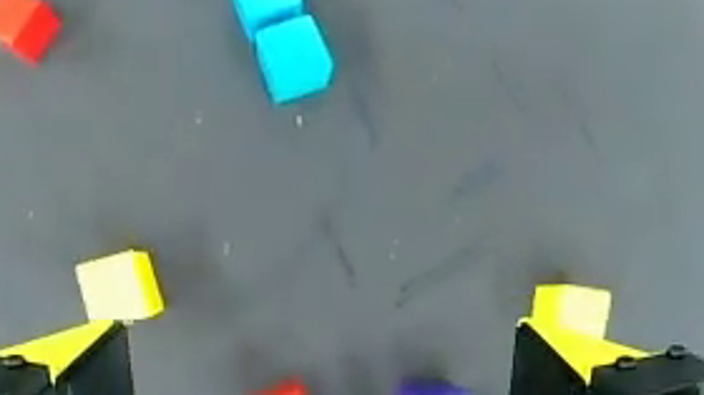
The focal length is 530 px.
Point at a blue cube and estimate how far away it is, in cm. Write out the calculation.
Location: (292, 56)
Edge pixels: (282, 24), (305, 93)
Apparent size = √((305 - 282)² + (93 - 24)²) = 73 px
True size ≈ 3.6 cm
Depth = focal length × true size / apparent size = 530 × 3.6 / 73 = 26.1 cm
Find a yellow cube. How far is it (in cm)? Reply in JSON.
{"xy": [119, 290], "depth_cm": 21.5}
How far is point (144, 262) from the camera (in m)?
0.24
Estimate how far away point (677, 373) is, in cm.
7.1
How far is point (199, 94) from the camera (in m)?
0.27
